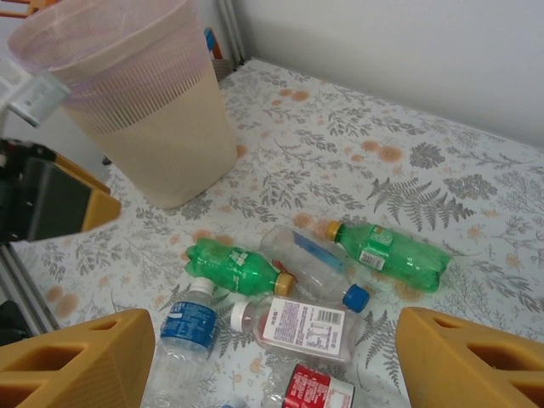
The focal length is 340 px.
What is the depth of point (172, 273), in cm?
53.7
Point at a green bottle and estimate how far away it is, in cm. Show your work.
Position in the image: (418, 263)
Endpoints: (327, 225), (440, 274)
Apparent span = sqrt((440 - 327)**2 + (274 - 225)**2) = 123 px
True span ~ 15.6 cm
Distance = focal length * true span / apparent span = 340 * 15.6 / 123 = 43.1 cm
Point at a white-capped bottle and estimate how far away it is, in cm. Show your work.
Position in the image: (303, 329)
Endpoints: (231, 315), (355, 339)
Apparent span = sqrt((355 - 231)**2 + (339 - 315)**2) = 126 px
True span ~ 15.6 cm
Distance = focal length * true span / apparent span = 340 * 15.6 / 126 = 42.1 cm
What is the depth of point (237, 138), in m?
0.71
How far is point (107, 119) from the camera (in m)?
0.44
